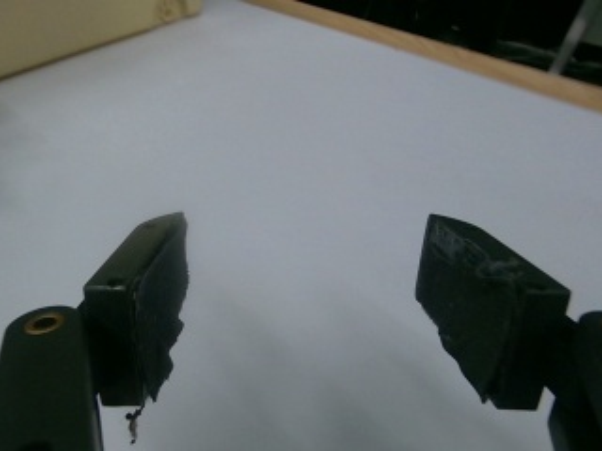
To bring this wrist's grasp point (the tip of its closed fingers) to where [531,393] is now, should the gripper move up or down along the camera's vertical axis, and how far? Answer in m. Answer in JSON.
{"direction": "down", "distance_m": 0.024}

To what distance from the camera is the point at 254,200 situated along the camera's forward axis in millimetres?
253

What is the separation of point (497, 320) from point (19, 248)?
23.6 cm

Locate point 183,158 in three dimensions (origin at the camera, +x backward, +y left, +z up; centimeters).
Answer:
(-27.8, 8.2, 4.6)

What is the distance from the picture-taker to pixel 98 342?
0.07 metres

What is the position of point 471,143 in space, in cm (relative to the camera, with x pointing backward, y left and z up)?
(-30.9, -12.3, 6.0)

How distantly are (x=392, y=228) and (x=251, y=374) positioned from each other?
11.8 centimetres

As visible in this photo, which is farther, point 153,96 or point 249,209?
point 153,96

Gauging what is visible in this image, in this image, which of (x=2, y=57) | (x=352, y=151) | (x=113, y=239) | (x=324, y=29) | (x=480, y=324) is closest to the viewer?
(x=480, y=324)

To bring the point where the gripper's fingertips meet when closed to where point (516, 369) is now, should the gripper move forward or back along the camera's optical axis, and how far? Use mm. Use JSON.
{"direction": "back", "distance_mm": 38}

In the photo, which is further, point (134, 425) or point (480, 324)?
point (134, 425)

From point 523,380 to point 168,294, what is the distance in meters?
0.07

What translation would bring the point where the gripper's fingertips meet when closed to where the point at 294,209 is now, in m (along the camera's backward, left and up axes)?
(-0.136, 0.003, 0.016)

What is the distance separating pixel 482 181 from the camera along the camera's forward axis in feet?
0.91

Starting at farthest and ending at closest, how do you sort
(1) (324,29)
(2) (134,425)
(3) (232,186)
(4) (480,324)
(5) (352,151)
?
(1) (324,29), (5) (352,151), (3) (232,186), (2) (134,425), (4) (480,324)

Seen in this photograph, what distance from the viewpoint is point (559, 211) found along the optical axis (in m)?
0.26

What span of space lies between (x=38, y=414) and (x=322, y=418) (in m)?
0.14

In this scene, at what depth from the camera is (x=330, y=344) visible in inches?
7.42

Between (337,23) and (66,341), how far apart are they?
480mm

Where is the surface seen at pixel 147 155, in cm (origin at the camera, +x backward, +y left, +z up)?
(-27.9, 10.8, 5.0)

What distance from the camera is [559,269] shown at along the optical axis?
0.752ft

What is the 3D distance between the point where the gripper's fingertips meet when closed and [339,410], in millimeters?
90

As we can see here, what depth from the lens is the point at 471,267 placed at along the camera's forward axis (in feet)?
0.28

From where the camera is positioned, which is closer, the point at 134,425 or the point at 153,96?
the point at 134,425

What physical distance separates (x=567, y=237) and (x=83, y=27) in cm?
43.0

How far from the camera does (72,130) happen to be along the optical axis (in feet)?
0.97

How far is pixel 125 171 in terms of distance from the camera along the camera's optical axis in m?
0.27
